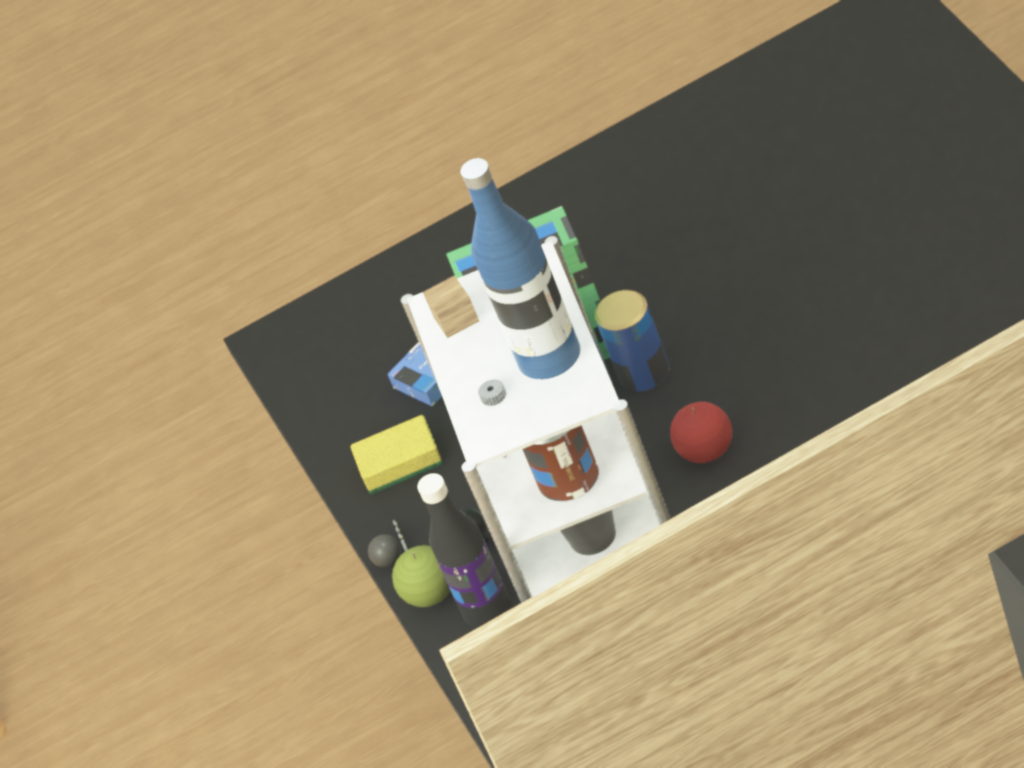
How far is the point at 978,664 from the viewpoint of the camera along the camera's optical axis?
153.25 inches

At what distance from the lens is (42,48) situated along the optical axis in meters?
6.11

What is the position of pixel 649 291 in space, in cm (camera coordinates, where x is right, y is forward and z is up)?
(17.6, 433.9, 11.8)

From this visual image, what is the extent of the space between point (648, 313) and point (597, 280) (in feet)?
0.77

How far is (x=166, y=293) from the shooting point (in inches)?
219.29

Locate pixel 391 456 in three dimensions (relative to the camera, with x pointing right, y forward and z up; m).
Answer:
(-0.150, 4.221, -0.090)

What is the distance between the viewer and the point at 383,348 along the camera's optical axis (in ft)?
14.45

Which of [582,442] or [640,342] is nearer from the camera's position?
[582,442]

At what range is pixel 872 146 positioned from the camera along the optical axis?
4.41 meters

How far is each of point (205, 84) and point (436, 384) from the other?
5.745 ft

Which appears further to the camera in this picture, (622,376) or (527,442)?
(622,376)

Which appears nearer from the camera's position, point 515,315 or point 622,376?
point 515,315

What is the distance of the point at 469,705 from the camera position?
3.57m

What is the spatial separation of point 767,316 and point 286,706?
1.06m

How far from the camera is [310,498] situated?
5160 millimetres

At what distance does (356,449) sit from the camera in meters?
4.25

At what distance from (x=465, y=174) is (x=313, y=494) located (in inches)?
61.67
